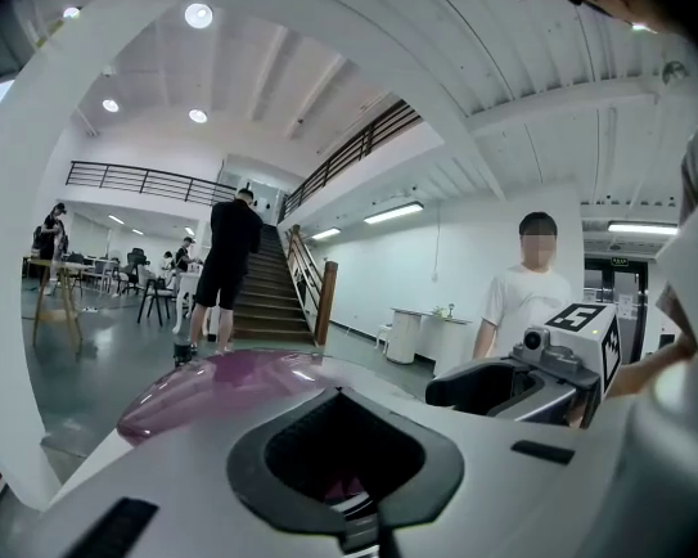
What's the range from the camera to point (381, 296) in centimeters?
372 cm
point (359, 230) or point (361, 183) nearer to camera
point (361, 183)
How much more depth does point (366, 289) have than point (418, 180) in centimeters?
143 cm
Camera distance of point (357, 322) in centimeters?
411 cm
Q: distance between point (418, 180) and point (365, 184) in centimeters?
78 cm
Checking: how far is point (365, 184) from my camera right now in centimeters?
257 cm
